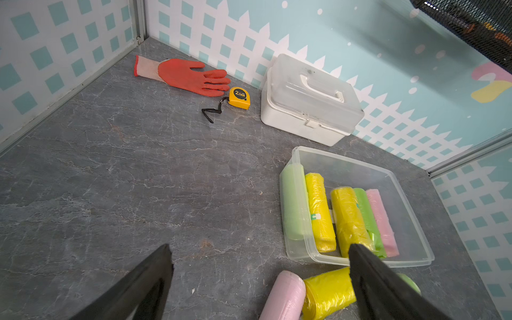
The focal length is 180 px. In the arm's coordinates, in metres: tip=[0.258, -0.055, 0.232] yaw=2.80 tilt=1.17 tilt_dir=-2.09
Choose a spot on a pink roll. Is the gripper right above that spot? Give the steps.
Pink roll: at (285, 300)
Going straight down, the gripper lands at: (200, 286)
Error right in the image ≈ 0.115 m
Error up in the image ≈ -0.015 m
Image right, in the arm's axes = (cos(yaw), sin(yaw)) = (cos(2.80), sin(2.80)) = (-0.942, 0.335)
Image up, in the arm's axes = (-sin(yaw), cos(yaw)) = (-0.335, -0.942)
Move = error right × image right + error up × image up = 0.115 × (-0.942, 0.335) + (-0.015) × (-0.335, -0.942) = (-0.103, 0.053) m
Target = tip + move = (0.258, -0.055) + (-0.103, 0.053) = (0.155, -0.002) m
Length of the move = √((-0.103)² + 0.053²) = 0.116 m
Lined up (within 0.02 m)? 0.116 ≥ 0.02, so no
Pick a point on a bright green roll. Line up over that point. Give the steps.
Bright green roll: at (363, 203)
Going straight down, the gripper lands at: (200, 286)
Error right in the image ≈ 0.337 m
Error up in the image ≈ 0.153 m
Image right, in the arm's axes = (cos(yaw), sin(yaw)) = (cos(2.80), sin(2.80)) = (-0.942, 0.335)
Image up, in the arm's axes = (-sin(yaw), cos(yaw)) = (-0.335, -0.942)
Move = error right × image right + error up × image up = 0.337 × (-0.942, 0.335) + 0.153 × (-0.335, -0.942) = (-0.369, -0.031) m
Target = tip + move = (0.258, -0.055) + (-0.369, -0.031) = (-0.111, -0.086) m
Length of the move = √((-0.369)² + (-0.031)²) = 0.370 m
Lined up before moving (within 0.02 m)? 0.370 ≥ 0.02, so no
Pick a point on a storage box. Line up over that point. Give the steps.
Storage box: at (310, 103)
Going straight down, the gripper lands at: (200, 286)
Error right in the image ≈ 0.182 m
Error up in the image ≈ 0.343 m
Image right, in the arm's axes = (cos(yaw), sin(yaw)) = (cos(2.80), sin(2.80)) = (-0.942, 0.335)
Image up, in the arm's axes = (-sin(yaw), cos(yaw)) = (-0.335, -0.942)
Move = error right × image right + error up × image up = 0.182 × (-0.942, 0.335) + 0.343 × (-0.335, -0.942) = (-0.286, -0.262) m
Target = tip + move = (0.258, -0.055) + (-0.286, -0.262) = (-0.028, -0.317) m
Length of the move = √((-0.286)² + (-0.262)²) = 0.388 m
Lined up before moving (within 0.02 m)? 0.388 ≥ 0.02, so no
